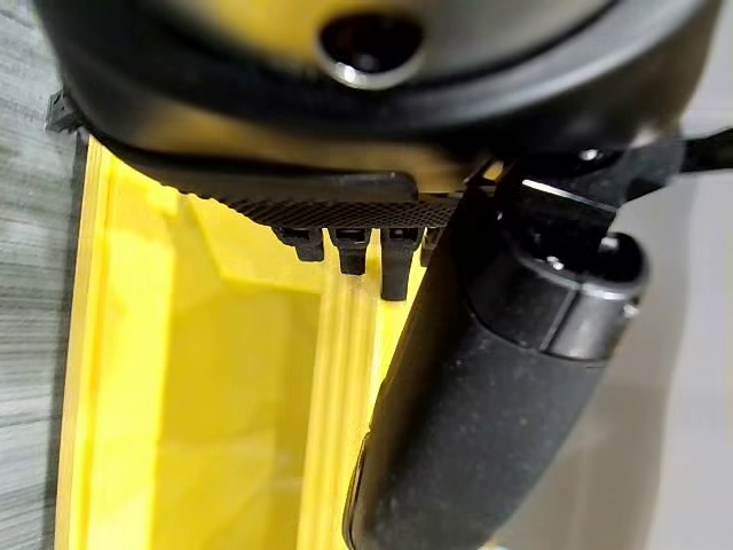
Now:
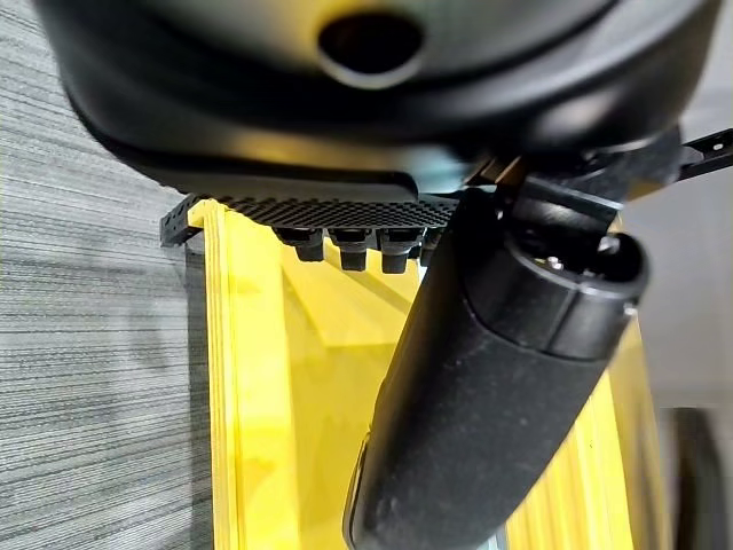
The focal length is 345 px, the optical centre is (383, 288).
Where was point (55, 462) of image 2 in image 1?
out of view
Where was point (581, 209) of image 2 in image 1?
on the gripper
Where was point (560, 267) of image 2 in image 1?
on the gripper
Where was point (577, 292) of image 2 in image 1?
on the gripper
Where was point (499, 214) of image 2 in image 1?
on the gripper
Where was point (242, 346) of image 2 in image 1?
[108, 253]
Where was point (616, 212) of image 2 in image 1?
on the gripper
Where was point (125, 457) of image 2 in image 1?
out of view
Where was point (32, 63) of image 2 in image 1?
out of view
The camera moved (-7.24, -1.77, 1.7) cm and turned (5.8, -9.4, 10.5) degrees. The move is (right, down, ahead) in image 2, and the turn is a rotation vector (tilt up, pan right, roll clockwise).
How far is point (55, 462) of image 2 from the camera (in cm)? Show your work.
In image 1: out of view, so can't triangulate
Depth ≈ 44.2 cm
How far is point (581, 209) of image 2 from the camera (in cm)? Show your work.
In image 1: it moves with the camera, so can't triangulate
Depth ≈ 5.4 cm
